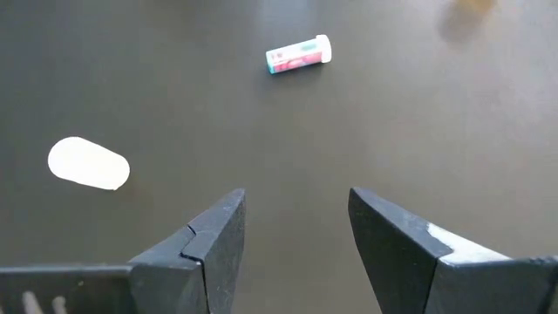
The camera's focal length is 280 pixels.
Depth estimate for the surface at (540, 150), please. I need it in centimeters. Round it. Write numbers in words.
twenty-eight centimetres
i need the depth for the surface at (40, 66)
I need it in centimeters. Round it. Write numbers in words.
twenty-nine centimetres
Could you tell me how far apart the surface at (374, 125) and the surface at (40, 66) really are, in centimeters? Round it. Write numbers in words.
thirty-five centimetres
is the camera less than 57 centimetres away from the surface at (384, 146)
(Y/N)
Y
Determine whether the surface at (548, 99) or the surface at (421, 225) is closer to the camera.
the surface at (421, 225)
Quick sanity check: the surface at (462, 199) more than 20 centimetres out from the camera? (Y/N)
Y
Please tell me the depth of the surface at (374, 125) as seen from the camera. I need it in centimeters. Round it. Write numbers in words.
twenty-eight centimetres
